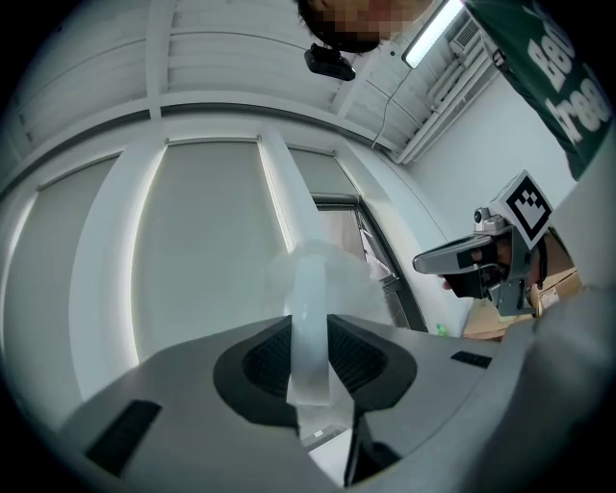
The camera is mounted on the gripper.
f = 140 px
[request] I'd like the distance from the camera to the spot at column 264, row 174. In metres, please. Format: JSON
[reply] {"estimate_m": 0.895}
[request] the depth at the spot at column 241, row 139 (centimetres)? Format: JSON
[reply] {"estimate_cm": 95.3}
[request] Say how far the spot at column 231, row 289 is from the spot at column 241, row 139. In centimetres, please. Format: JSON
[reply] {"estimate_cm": 115.0}
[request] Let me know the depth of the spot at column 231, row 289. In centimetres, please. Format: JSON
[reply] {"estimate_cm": 53.7}
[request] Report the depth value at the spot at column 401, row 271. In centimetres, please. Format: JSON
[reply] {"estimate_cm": 102.4}
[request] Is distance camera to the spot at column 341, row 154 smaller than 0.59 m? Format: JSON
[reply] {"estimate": false}
